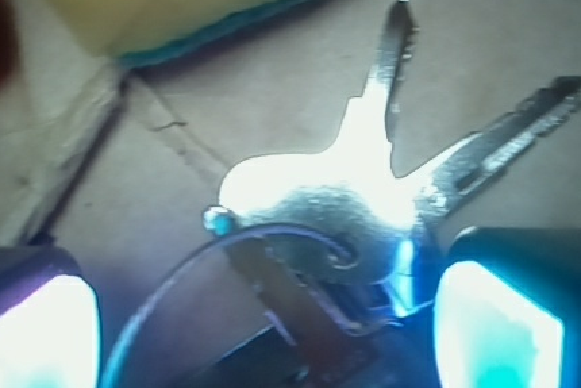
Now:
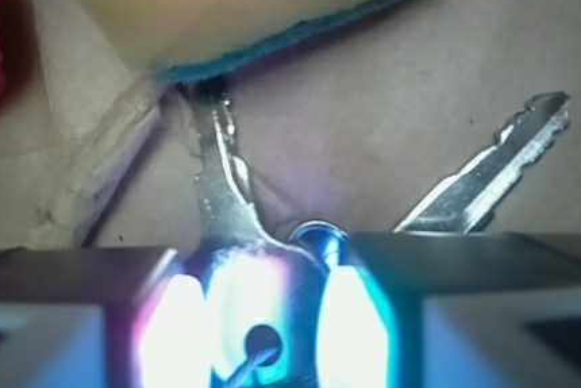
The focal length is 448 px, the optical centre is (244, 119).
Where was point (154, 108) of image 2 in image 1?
[114, 91]
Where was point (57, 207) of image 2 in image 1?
[33, 177]
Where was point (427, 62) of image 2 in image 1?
[349, 48]
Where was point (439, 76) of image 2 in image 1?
[360, 60]
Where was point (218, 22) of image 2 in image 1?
[155, 13]
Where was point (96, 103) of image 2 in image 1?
[68, 89]
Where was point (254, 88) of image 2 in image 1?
[202, 74]
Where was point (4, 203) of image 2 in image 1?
out of view
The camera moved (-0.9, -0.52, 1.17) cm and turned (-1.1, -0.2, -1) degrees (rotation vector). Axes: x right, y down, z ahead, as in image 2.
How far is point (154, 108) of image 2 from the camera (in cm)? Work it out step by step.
In image 1: (114, 91)
Lens distortion: small
With the camera's turn undone = (114, 91) rotated by (1.1, 0.2, 1) degrees = (116, 80)
Shift in x = 116 − 154 = -38 px
Pixels from centre = 116 − 244 = -128 px
Depth = (focal length × move right − pixels from centre × move ahead) ÷ shift = (448 × (-0.9) − (-128) × 1.17) ÷ (-38) = (-403.2 − (-149.76)) ÷ (-38) = -253.44 ÷ (-38) = 6.7 cm
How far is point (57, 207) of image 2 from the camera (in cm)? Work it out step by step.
In image 1: (33, 177)
Lens distortion: small
With the camera's turn undone = (33, 177) rotated by (1.1, 0.2, 1) degrees = (34, 165)
Shift in y = 165 − 207 = -42 px
Pixels from centre = 165 − 119 = 46 px
Depth = (focal length × move down − pixels from centre × move ahead) ÷ shift = (448 × (-0.52) − 46 × 1.17) ÷ (-42) = (-232.96 − 53.82) ÷ (-42) = -286.78 ÷ (-42) = 6.8 cm
